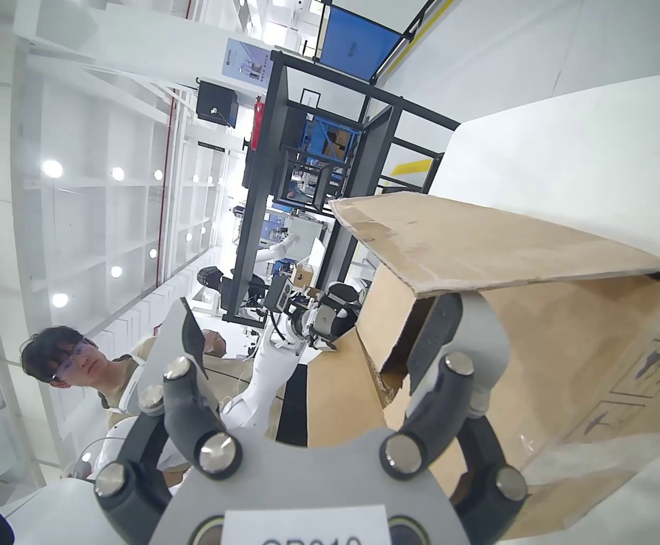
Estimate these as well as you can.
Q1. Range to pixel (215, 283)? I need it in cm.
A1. 179.9

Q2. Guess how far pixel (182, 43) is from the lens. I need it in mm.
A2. 2756

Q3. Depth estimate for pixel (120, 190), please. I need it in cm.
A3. 386.0

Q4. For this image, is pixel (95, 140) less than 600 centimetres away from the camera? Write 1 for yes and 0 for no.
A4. 1

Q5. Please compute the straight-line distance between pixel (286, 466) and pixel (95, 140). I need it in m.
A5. 4.887

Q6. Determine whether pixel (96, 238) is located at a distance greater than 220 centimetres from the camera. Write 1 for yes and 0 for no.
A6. 1

